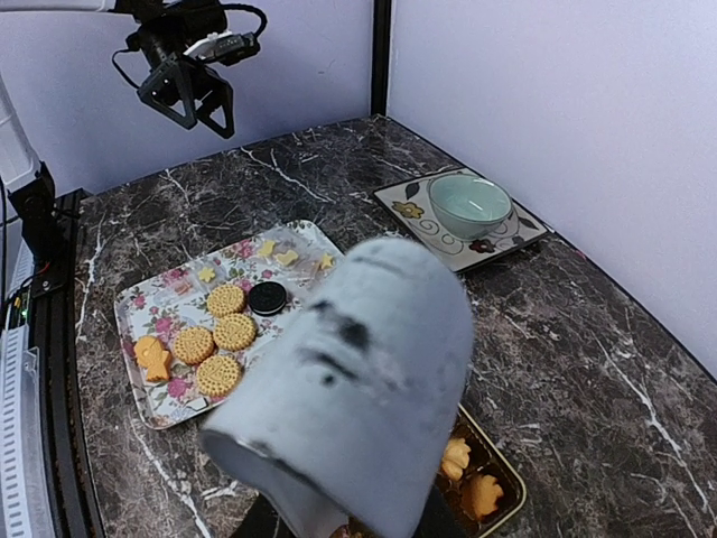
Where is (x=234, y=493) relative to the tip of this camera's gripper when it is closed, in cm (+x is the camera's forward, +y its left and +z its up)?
(19.9, 10.2, -14.7)

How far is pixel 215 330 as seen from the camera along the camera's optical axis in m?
0.41

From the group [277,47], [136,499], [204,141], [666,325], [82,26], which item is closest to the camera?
[136,499]

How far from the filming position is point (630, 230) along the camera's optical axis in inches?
18.15

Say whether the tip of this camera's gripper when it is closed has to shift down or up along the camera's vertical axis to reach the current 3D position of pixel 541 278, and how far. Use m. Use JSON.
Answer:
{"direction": "up", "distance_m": 0.040}

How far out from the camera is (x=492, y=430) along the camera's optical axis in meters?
0.34

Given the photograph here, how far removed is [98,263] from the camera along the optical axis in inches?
19.68

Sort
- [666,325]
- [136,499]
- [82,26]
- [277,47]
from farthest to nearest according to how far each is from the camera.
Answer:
[277,47] > [82,26] > [666,325] > [136,499]

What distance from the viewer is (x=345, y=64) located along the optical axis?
80.9 centimetres

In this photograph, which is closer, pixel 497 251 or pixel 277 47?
pixel 497 251

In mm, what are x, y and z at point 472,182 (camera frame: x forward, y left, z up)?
(538, -183, 129)

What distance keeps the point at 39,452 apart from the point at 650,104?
84.5cm

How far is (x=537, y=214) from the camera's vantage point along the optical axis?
24.27 inches

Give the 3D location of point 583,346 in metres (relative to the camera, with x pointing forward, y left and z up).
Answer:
(0.406, -0.289, -0.095)

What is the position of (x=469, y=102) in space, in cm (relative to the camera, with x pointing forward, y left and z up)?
(65.9, -23.2, 31.8)

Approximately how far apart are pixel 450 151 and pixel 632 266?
43.2 cm

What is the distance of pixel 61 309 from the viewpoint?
43.2 cm

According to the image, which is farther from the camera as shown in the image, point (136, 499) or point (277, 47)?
point (277, 47)

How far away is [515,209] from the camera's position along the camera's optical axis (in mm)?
582

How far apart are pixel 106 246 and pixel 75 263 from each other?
60 mm

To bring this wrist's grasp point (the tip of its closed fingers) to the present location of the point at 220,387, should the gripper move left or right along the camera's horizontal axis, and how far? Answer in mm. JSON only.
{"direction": "left", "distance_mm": 128}

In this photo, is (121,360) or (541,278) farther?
(541,278)

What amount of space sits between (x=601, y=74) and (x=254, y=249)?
1.813 ft

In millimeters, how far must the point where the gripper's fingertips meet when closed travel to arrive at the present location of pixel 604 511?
64

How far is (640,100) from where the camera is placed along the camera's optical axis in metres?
0.38

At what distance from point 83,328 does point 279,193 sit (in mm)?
372

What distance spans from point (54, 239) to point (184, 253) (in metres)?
0.23
